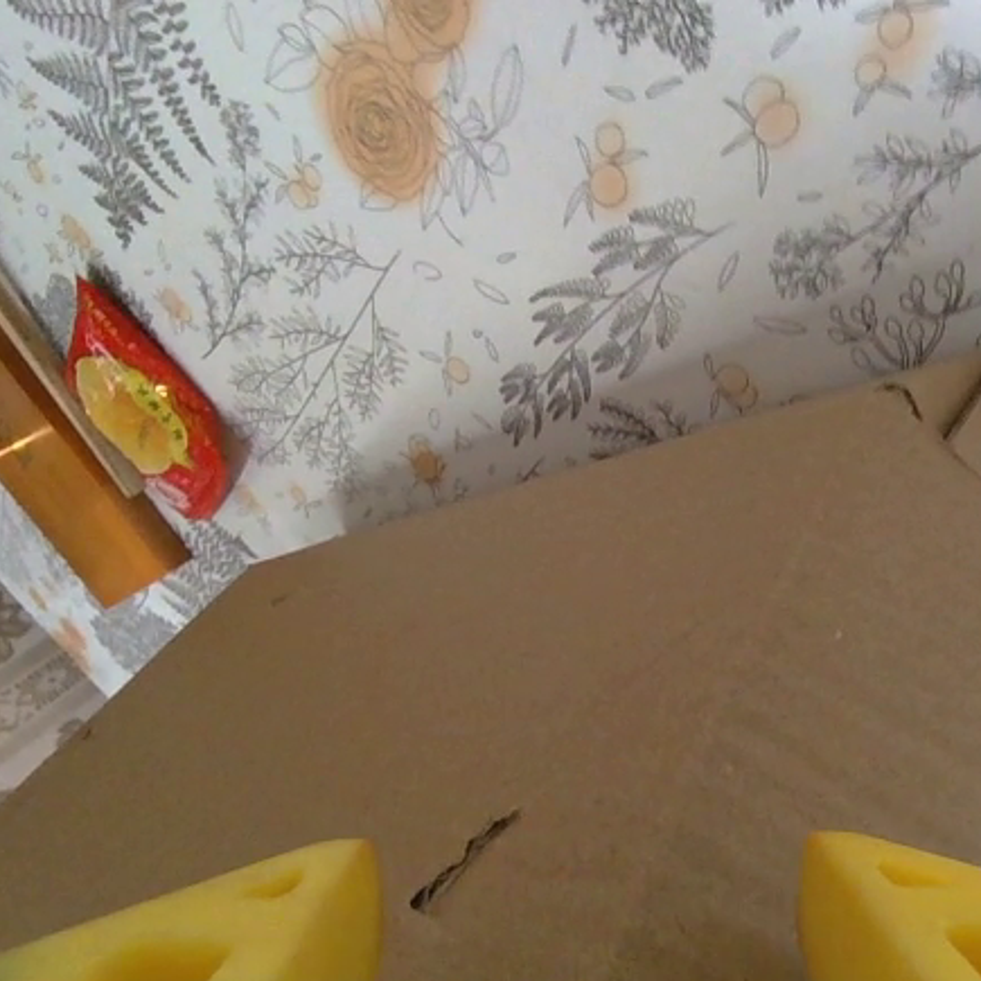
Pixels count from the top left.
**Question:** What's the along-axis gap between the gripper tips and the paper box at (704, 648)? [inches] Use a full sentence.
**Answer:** The approach-axis offset between the TCP and the paper box at (704, 648) is 2.0 in.

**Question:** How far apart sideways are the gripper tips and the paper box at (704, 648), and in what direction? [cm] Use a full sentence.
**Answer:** I need to move sideways to line up with the paper box at (704, 648), and the move is 1.9 cm to the right.

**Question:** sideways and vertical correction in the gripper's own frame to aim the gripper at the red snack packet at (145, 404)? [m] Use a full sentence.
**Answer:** In gripper coordinates, pointing the fingers straight at the red snack packet at (145, 404) calls for a shift of 0.194 m to the left and 0.040 m down.

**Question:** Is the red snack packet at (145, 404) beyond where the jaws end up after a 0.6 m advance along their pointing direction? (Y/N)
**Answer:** N

